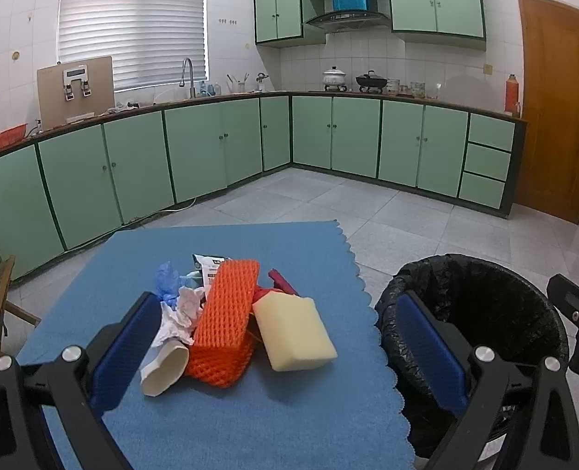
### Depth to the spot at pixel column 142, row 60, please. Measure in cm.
179.6 centimeters

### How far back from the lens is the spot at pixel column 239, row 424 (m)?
0.260 meters

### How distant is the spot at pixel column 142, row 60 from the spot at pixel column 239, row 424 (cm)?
253.4 centimeters

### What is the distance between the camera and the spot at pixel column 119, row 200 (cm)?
160.1 centimeters

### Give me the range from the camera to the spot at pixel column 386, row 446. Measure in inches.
9.0 inches

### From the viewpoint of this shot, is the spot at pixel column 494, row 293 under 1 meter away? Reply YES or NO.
YES

